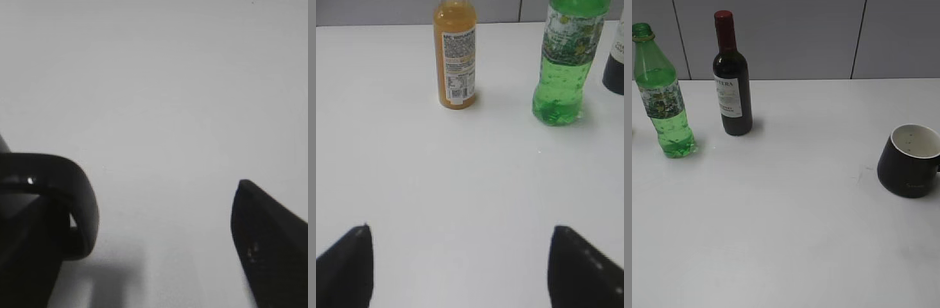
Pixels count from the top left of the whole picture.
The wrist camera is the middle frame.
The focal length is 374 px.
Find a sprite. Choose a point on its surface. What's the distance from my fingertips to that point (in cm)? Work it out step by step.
Where the fingertips would meet: pixel (459, 254), depth ≈ 12.0 cm
Sprite: pixel (567, 54), depth ≈ 41.0 cm
Forward = object depth - fingertip depth = 41.0 - 12.0 = 29.0 cm
Right of the fingertips ≈ 12.2 cm
Down from the fingertips ≈ -14.0 cm
Straight-line distance = sqrt(forward^2 + right^2 + down^2) = sqrt(29.0^2 + 12.2^2 + (-14.0)^2) = 34.4 cm
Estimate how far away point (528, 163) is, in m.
0.45
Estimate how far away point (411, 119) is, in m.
0.51
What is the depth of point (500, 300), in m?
0.34
